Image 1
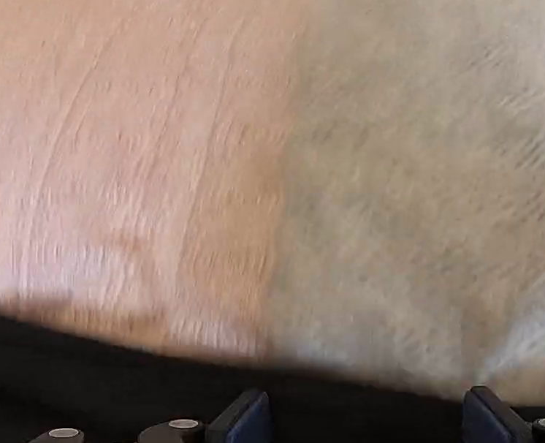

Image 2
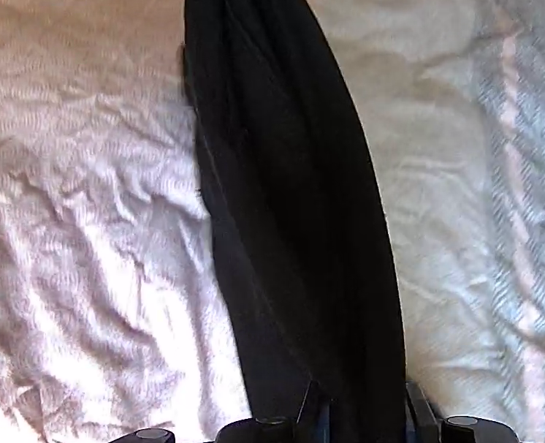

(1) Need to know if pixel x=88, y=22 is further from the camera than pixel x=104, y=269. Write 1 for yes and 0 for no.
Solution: 1
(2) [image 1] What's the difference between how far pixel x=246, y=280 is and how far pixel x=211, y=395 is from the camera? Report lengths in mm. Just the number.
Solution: 24
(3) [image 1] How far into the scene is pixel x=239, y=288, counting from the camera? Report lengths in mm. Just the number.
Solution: 163
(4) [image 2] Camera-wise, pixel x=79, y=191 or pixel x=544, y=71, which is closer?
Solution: pixel x=79, y=191
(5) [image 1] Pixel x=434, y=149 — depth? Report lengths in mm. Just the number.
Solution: 176
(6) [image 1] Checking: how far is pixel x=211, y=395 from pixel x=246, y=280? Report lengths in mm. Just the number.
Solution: 38
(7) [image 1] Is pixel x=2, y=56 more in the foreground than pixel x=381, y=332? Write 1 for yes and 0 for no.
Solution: 0
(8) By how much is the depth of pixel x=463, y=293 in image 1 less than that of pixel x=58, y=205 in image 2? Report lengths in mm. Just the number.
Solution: 222
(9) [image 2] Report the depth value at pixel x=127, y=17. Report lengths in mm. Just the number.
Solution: 459
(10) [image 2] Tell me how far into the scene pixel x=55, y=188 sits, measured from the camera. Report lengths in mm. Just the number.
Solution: 375
